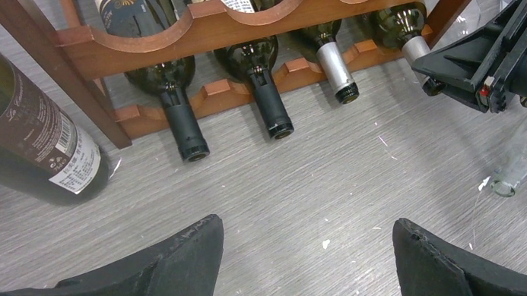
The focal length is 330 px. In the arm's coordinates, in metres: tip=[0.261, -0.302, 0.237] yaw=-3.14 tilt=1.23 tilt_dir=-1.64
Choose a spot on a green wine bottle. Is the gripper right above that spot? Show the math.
Green wine bottle: pixel (315, 37)
Going straight down, the gripper lands at: (267, 269)
Offset right in the image ≈ 0.038 m
Offset up in the image ≈ 0.261 m
Image right, in the arm's axes = (cos(yaw), sin(yaw)) = (cos(-3.14), sin(-3.14)) = (-1.000, -0.002)
Image up, in the arm's axes = (-sin(yaw), cos(yaw)) = (0.002, -1.000)
Move = offset right · image right + offset up · image up = 0.038 · (-1.000, -0.002) + 0.261 · (0.002, -1.000) = (-0.037, -0.261) m
Target = tip + move = (0.261, -0.302) + (-0.037, -0.261) = (0.224, -0.563) m
Distance to move = √((-0.037)² + (-0.261)²) = 0.264 m
Lined up (within 0.02 m)? 0.264 ≥ 0.02, so no
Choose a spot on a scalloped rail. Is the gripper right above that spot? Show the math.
Scalloped rail: pixel (211, 28)
Going straight down, the gripper lands at: (267, 269)
Offset right in the image ≈ -0.066 m
Offset up in the image ≈ 0.171 m
Image right, in the arm's axes = (cos(yaw), sin(yaw)) = (cos(-3.14), sin(-3.14)) = (-1.000, -0.002)
Image up, in the arm's axes = (-sin(yaw), cos(yaw)) = (0.002, -1.000)
Move = offset right · image right + offset up · image up = -0.066 · (-1.000, -0.002) + 0.171 · (0.002, -1.000) = (0.066, -0.171) m
Target = tip + move = (0.261, -0.302) + (0.066, -0.171) = (0.327, -0.473) m
Distance to move = √(0.066² + (-0.171)²) = 0.183 m
Lined up (within 0.02 m)? 0.183 ≥ 0.02, so no
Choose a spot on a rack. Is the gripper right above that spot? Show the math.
Rack: pixel (78, 53)
Going straight down, the gripper lands at: (267, 269)
Offset right in the image ≈ -0.152 m
Offset up in the image ≈ 0.131 m
Image right, in the arm's axes = (cos(yaw), sin(yaw)) = (cos(-3.14), sin(-3.14)) = (-1.000, -0.002)
Image up, in the arm's axes = (-sin(yaw), cos(yaw)) = (0.002, -1.000)
Move = offset right · image right + offset up · image up = -0.152 · (-1.000, -0.002) + 0.131 · (0.002, -1.000) = (0.152, -0.131) m
Target = tip + move = (0.261, -0.302) + (0.152, -0.131) = (0.413, -0.433) m
Distance to move = √(0.152² + (-0.131)²) = 0.201 m
Lined up (within 0.02 m)? 0.201 ≥ 0.02, so no
